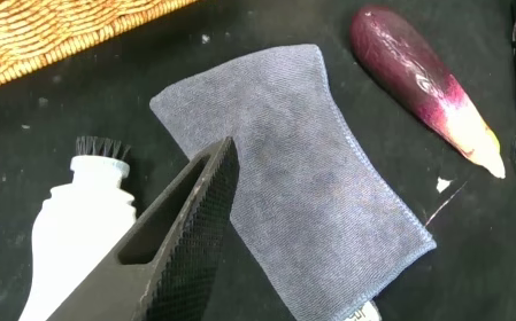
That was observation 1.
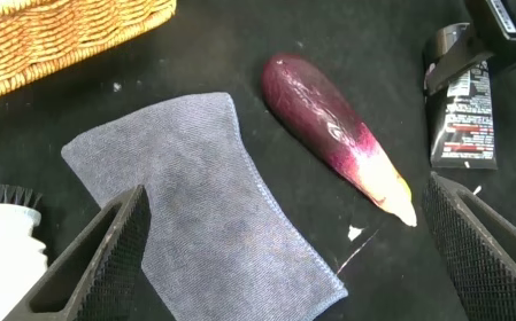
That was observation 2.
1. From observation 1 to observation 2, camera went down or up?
Up.
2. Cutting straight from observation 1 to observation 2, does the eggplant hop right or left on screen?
Left.
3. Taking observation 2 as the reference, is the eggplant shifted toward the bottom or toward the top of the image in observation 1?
Toward the top.
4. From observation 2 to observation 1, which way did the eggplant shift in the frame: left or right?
Right.
